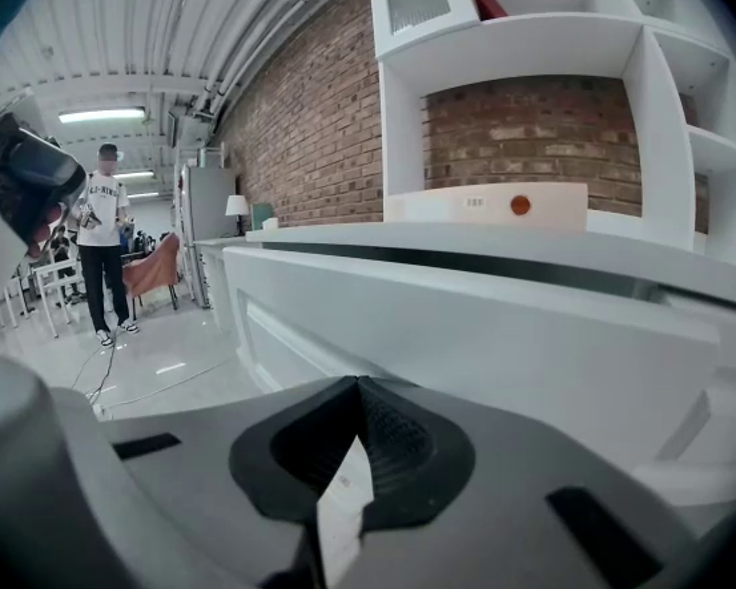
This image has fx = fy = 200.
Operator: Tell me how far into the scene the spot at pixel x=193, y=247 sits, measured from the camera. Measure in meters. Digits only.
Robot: 1.61
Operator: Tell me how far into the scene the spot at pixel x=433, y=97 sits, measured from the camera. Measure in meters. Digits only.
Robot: 0.57
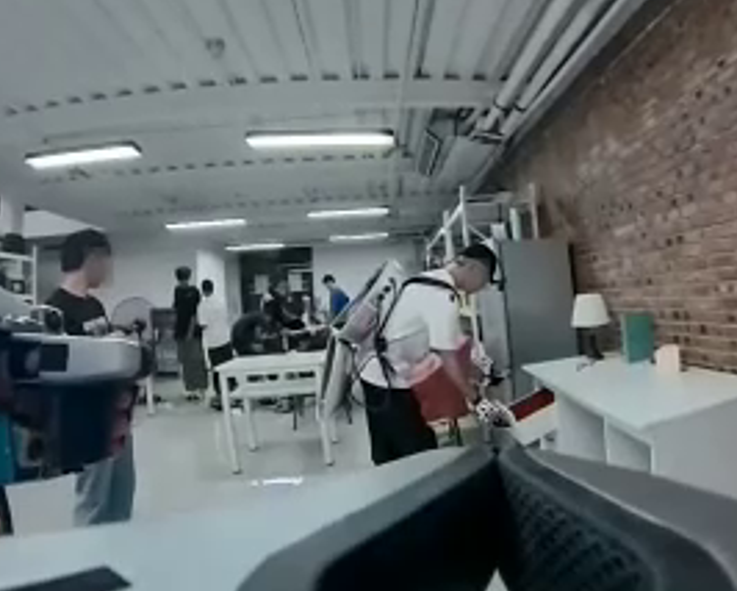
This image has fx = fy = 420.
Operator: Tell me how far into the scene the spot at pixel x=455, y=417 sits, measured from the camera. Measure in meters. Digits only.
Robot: 3.01
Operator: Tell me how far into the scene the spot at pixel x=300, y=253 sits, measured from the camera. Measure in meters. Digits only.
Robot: 4.79
